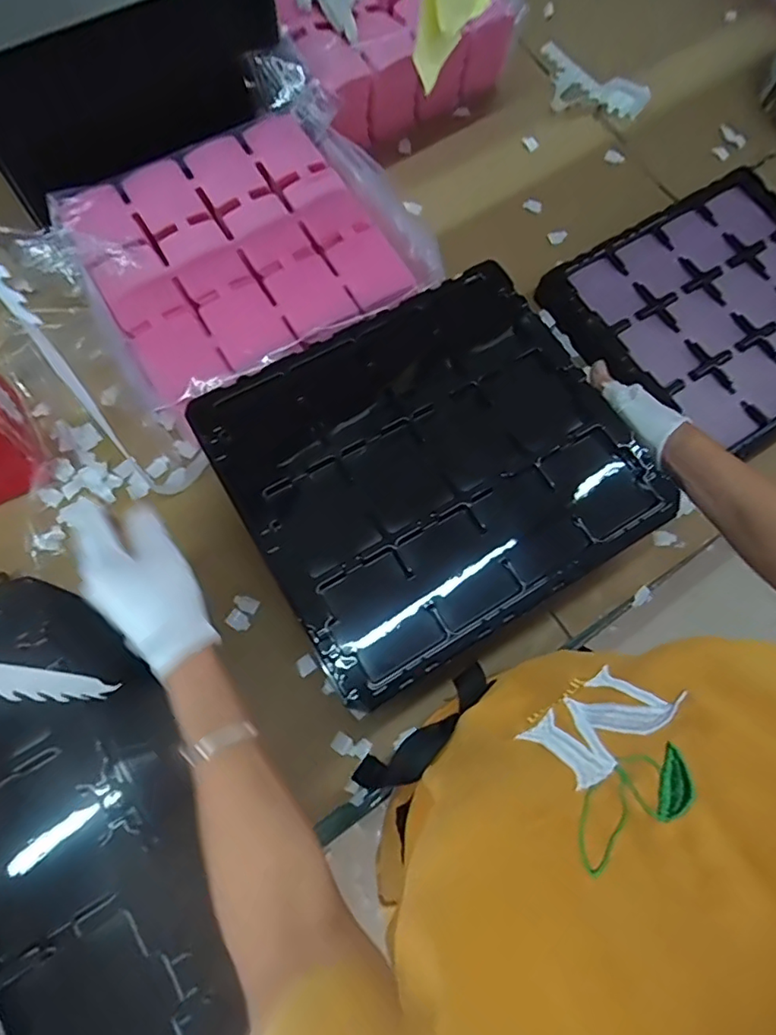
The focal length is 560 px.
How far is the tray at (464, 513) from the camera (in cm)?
53.4
